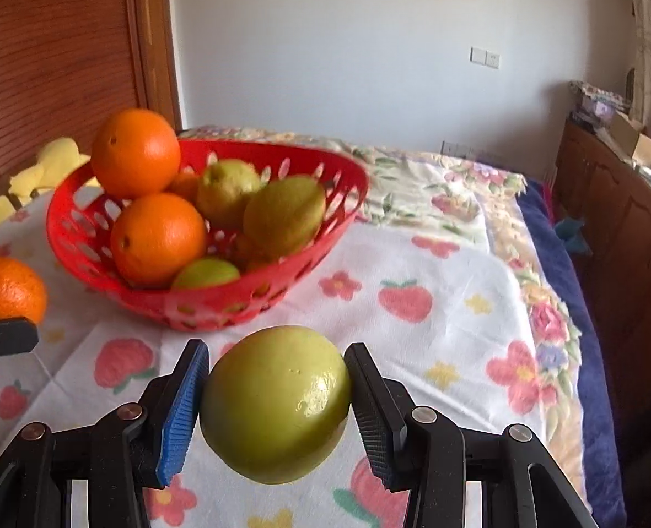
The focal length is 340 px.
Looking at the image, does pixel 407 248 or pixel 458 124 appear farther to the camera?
pixel 458 124

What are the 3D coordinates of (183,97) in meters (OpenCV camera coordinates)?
(-0.961, -1.185, 2.031)

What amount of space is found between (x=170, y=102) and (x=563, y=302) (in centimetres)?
237.0

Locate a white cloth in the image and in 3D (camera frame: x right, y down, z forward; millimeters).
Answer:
[443,302], at (105, 34, 287)

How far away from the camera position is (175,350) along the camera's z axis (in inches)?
8.86

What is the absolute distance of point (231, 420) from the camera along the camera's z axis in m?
0.088

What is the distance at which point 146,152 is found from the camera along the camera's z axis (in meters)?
0.222

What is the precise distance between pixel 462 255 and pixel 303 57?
1844 mm

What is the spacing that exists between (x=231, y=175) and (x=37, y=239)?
290mm

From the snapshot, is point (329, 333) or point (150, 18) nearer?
point (329, 333)

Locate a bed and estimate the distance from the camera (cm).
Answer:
(554,246), 87.1 cm

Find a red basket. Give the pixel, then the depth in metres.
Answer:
(195, 302), 0.161 metres

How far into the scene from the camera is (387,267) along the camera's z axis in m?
0.318

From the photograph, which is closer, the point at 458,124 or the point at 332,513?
the point at 332,513

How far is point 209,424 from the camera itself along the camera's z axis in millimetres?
91

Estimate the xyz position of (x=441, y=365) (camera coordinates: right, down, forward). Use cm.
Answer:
(8.8, 7.5, 23.6)

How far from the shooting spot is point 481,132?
1761 millimetres

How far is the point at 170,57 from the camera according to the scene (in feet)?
5.829

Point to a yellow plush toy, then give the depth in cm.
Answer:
(7,191), 46.1 cm

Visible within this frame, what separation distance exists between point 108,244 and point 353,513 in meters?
0.272

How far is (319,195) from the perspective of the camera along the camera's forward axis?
0.250 m
